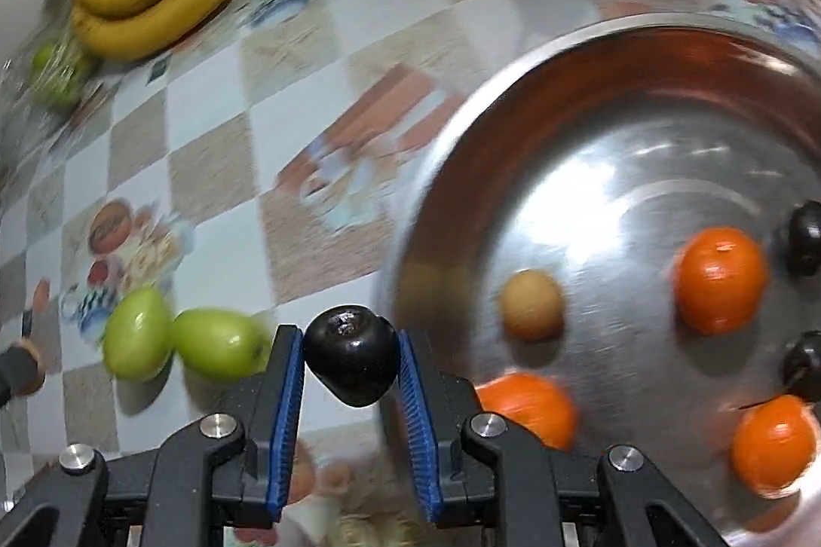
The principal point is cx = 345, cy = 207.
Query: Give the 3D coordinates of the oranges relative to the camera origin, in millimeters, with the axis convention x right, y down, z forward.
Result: 120, 19, 111
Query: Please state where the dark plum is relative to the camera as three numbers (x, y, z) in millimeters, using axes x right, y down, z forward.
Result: 2, 33, 111
